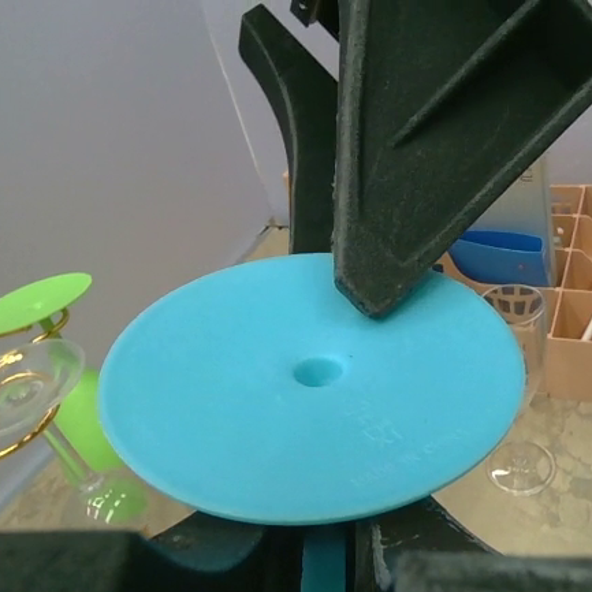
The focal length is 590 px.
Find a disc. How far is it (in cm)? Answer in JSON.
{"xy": [294, 410], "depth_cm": 9.2}
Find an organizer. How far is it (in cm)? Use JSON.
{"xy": [568, 308], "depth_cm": 65.6}
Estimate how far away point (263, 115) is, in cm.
101.0
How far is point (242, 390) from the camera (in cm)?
9.6
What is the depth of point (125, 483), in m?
0.349
